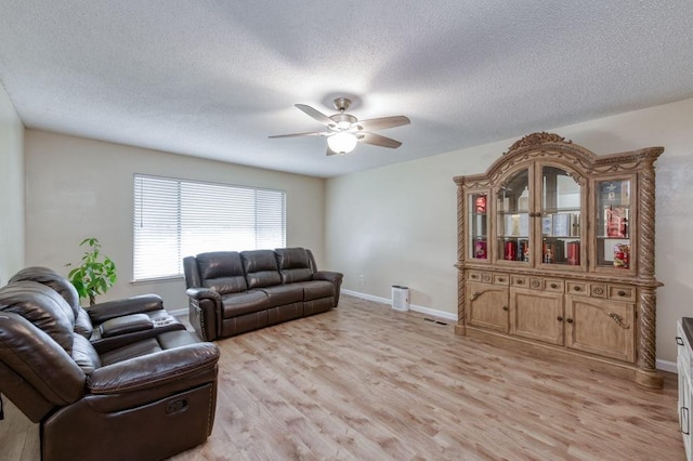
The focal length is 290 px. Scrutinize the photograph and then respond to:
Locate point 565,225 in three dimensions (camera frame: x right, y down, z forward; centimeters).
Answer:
(238, -5, 318)

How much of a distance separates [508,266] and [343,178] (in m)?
3.85

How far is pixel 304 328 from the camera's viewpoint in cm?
409

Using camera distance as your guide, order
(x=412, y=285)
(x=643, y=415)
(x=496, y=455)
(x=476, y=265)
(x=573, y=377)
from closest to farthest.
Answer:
(x=496, y=455)
(x=643, y=415)
(x=573, y=377)
(x=476, y=265)
(x=412, y=285)

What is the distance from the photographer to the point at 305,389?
2.56 metres

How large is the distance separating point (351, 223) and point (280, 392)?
4044 millimetres

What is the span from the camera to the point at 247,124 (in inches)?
131

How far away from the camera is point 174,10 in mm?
1600

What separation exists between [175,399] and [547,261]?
3621mm

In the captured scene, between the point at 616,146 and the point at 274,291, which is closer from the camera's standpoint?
the point at 616,146

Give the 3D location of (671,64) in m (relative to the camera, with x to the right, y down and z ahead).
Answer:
(2.34, -1.20, 2.11)

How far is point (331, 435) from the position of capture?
1986 millimetres

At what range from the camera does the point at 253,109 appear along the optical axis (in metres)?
2.90

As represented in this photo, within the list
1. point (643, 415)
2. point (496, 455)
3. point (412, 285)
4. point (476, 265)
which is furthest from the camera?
point (412, 285)

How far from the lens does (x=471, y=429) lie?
204 cm

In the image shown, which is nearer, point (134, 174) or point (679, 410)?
point (679, 410)

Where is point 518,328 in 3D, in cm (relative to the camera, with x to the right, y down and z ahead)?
(196, 112, 334)

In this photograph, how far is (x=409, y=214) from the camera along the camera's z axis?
16.7 ft

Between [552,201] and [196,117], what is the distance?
4003 mm

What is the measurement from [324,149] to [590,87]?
9.80ft

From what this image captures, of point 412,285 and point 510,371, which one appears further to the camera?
point 412,285

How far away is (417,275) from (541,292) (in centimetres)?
201

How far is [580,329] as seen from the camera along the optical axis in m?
2.95
